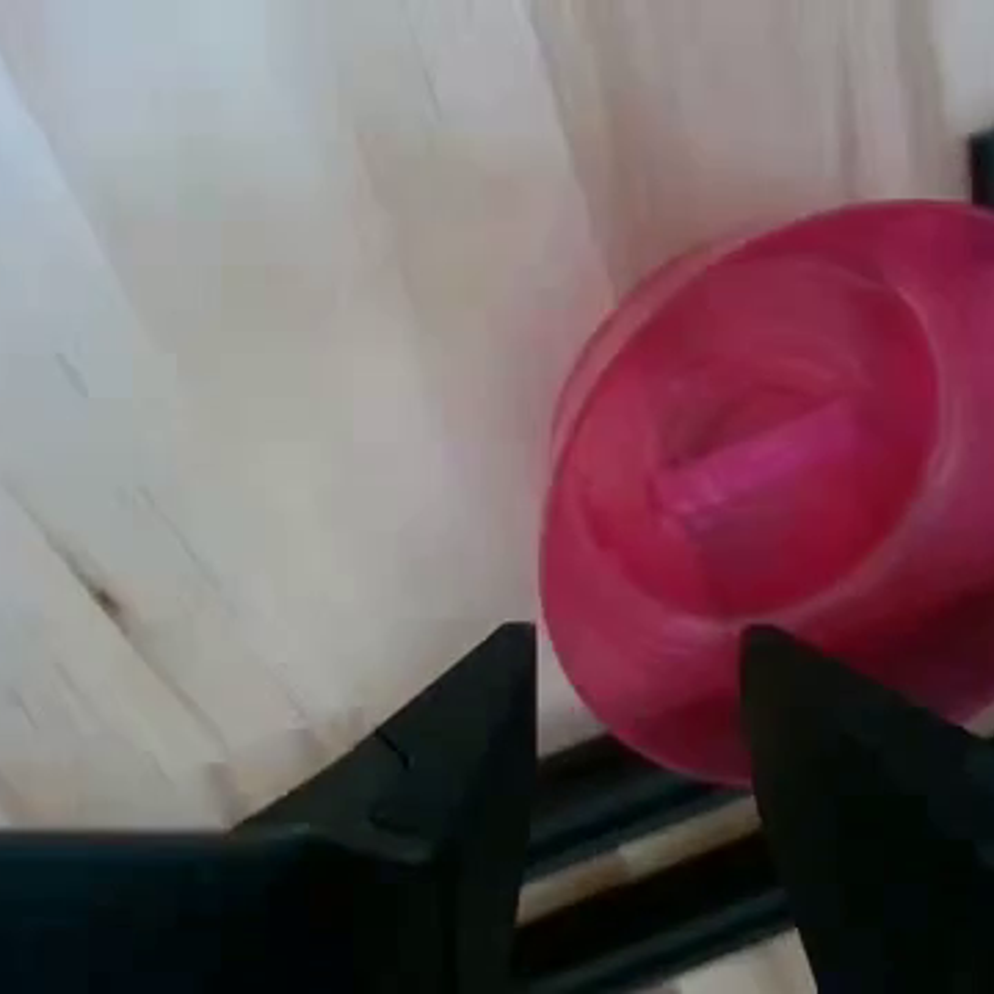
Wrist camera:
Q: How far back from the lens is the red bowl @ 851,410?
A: About 20.5 centimetres
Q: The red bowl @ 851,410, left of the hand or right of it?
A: Right
